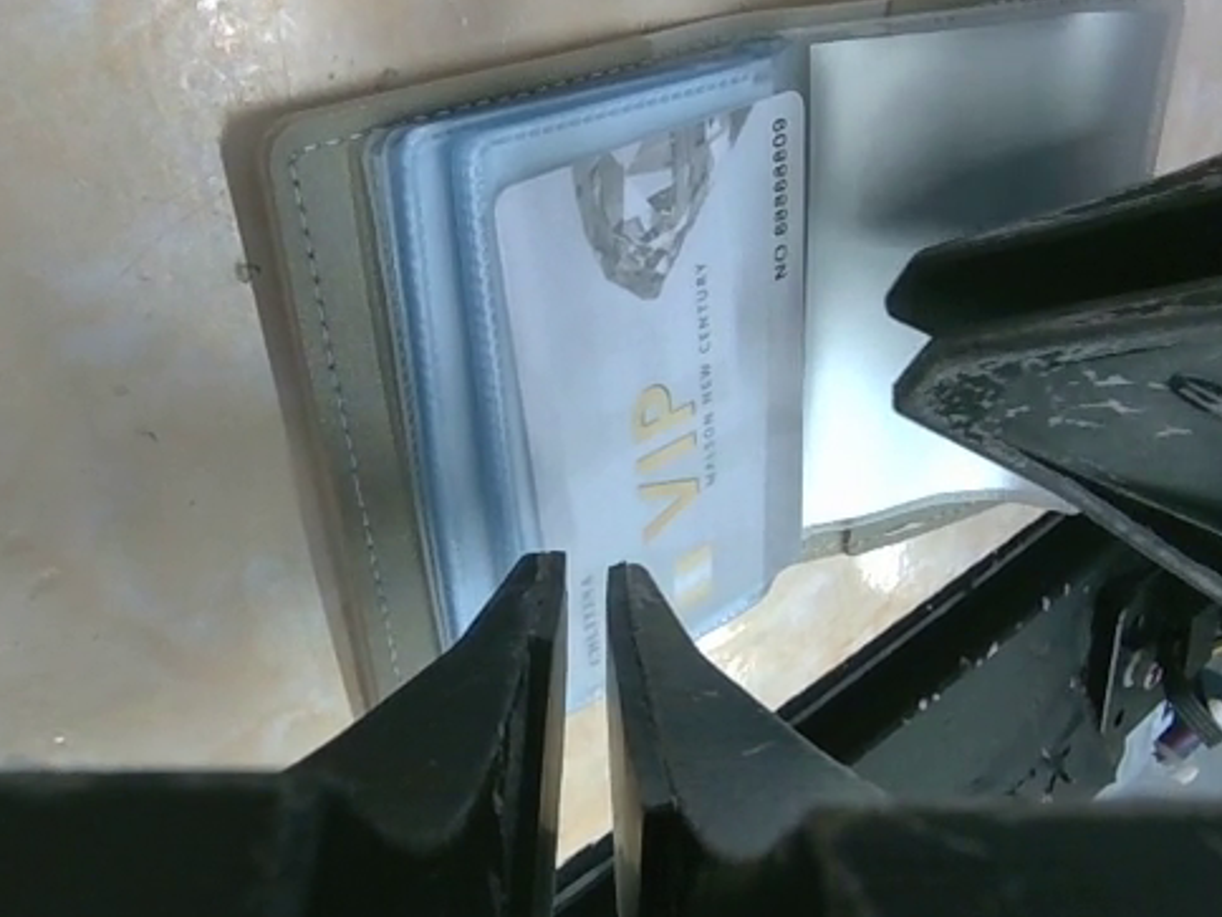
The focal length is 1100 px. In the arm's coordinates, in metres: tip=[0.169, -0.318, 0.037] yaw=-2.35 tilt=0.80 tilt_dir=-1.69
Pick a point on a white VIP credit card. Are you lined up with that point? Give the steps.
White VIP credit card: pixel (645, 236)
Spot straight below the gripper: (476, 525)
Error right in the picture ≈ 0.018 m
Error up in the picture ≈ 0.044 m
Picture right, in the arm's axes = (cos(yaw), sin(yaw)) = (cos(-2.35), sin(-2.35)) = (-0.703, -0.711)
Picture up, in the arm's axes = (-sin(yaw), cos(yaw)) = (0.711, -0.703)
Move = error right × picture right + error up × picture up = 0.018 × (-0.703, -0.711) + 0.044 × (0.711, -0.703) = (0.019, -0.044) m
Target = tip + move = (0.169, -0.318) + (0.019, -0.044) = (0.188, -0.362) m
Distance to move = √(0.019² + (-0.044)²) = 0.048 m
Lined up (within 0.02 m)? 0.048 ≥ 0.02, so no
